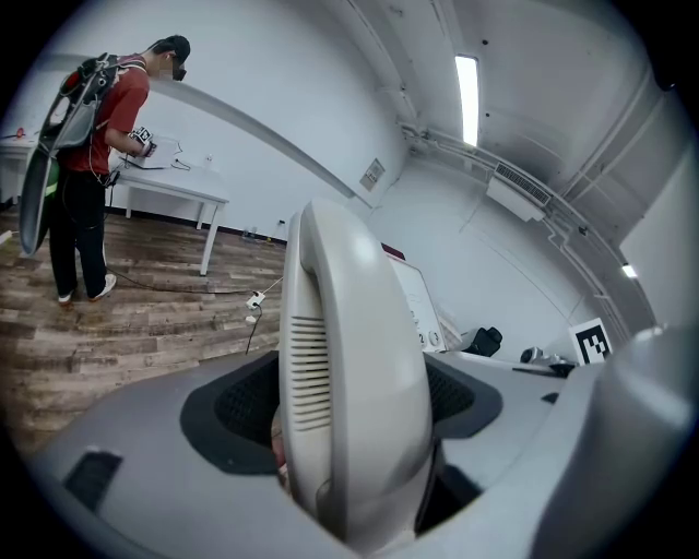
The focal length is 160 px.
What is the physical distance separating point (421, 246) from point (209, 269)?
3167mm

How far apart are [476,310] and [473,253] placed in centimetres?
97.2

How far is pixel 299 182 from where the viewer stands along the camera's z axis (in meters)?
2.13

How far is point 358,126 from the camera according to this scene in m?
1.92

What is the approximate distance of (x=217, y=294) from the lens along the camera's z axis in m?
1.17

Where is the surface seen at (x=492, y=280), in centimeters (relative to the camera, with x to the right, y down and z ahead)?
(238.2, 6.9, 225.0)

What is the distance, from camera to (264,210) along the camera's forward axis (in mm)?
2080

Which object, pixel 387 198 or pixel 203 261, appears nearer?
pixel 203 261

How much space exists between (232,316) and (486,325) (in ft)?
11.28

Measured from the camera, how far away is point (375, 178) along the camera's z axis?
2.85 meters

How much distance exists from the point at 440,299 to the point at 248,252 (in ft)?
10.10

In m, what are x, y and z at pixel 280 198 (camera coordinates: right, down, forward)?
(-0.977, -1.104, 2.111)

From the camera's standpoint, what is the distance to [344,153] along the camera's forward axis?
213.1 cm

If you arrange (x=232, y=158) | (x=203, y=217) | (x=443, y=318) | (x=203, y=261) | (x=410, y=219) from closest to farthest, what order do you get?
(x=203, y=261) < (x=232, y=158) < (x=203, y=217) < (x=443, y=318) < (x=410, y=219)

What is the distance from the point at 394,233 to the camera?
3185mm

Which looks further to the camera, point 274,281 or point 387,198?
point 387,198

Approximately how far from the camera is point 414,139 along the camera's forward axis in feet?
7.97
